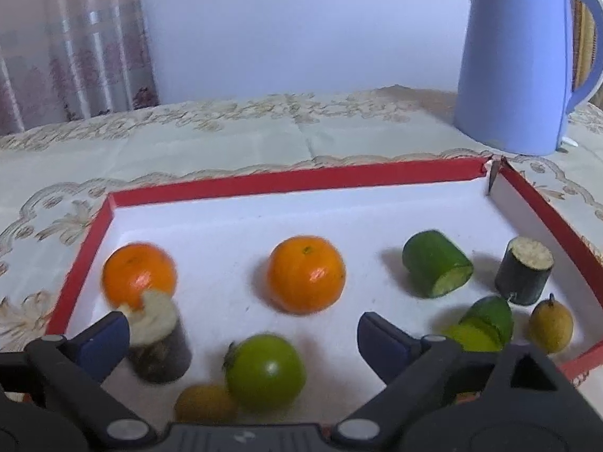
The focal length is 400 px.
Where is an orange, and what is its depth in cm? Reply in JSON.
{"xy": [306, 270], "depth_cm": 19.5}
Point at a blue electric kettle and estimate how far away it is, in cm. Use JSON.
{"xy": [517, 99], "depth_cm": 34.9}
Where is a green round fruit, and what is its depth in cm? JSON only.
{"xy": [265, 371], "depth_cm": 15.2}
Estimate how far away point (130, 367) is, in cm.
17.7
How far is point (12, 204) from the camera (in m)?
0.357
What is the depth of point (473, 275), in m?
0.222
